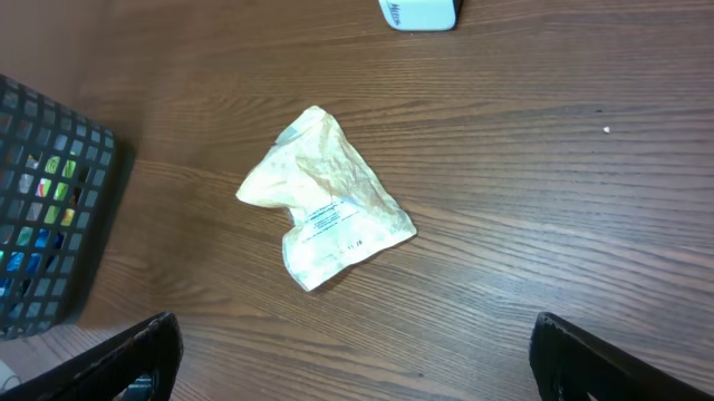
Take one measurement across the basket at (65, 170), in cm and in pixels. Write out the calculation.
Actual span ≈ 33.3 cm
Edges: (66, 107), (66, 319)
Span in pixels = 319 − 107 = 212 px
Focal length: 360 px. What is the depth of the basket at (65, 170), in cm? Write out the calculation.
Distance from the camera = focal length × actual span / span in pixels = 360 × 33.3 / 212 = 56.5 cm
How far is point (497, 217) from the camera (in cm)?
34.4
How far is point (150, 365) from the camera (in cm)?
8.1
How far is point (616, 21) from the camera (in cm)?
34.1
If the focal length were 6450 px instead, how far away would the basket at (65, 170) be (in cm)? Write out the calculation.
Distance from the camera = focal length × actual span / span in pixels = 6450 × 33.3 / 212 = 1013.1 cm
